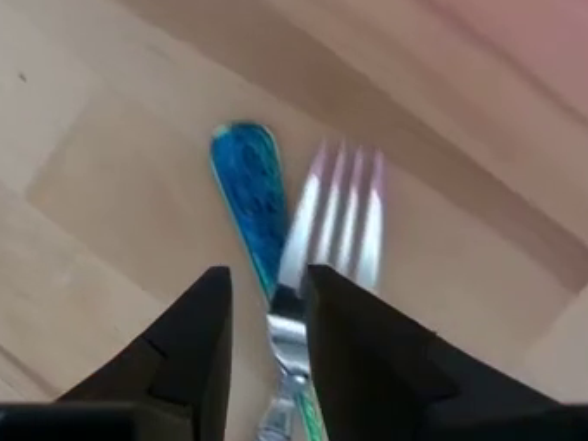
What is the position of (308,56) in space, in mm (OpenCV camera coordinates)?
(4, -47, 158)

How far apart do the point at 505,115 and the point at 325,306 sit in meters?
0.094

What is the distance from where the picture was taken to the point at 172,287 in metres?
0.169

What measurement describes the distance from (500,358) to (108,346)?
0.118m

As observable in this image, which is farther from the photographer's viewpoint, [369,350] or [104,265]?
[104,265]

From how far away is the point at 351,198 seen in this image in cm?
16.2

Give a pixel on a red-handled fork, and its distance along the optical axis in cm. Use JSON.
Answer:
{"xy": [338, 223], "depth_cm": 16.3}

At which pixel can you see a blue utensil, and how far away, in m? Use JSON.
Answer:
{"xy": [251, 184], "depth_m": 0.162}

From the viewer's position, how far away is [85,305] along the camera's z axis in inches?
6.70

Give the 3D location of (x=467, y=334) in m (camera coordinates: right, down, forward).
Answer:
(0.050, 0.033, 0.172)

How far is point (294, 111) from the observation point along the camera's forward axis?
0.528 ft

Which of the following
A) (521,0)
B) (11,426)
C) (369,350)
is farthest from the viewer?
(521,0)

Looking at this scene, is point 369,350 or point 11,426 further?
point 369,350

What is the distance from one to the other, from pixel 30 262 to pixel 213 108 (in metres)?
0.075

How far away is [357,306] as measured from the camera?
88 mm

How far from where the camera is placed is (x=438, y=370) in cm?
7.0

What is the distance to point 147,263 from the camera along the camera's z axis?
16.8cm

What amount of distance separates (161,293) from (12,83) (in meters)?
0.078

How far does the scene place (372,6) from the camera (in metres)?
0.156
